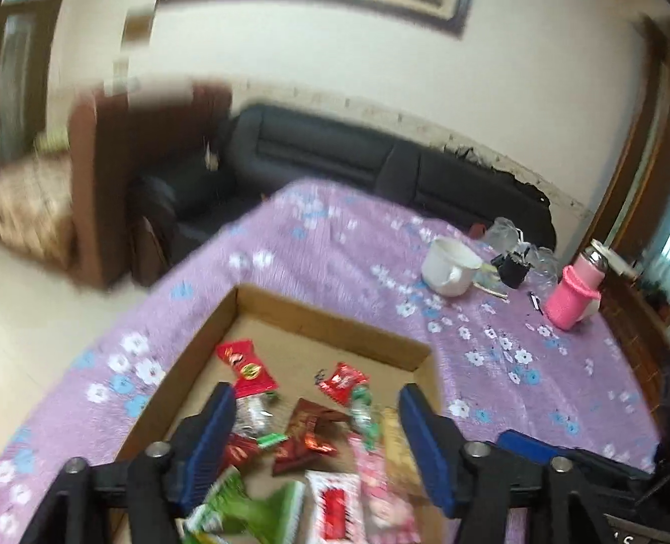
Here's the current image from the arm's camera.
Check whether the camera can see a shallow cardboard box. Answer: yes
Does this frame include the pink bottle? Answer: yes
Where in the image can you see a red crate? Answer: This image doesn't seem to have a red crate in it.
How far does the point at 448,95 lie from the point of view of this shot? Answer: 138.4 cm
The white mug is how far from the camera? Answer: 40.5 cm
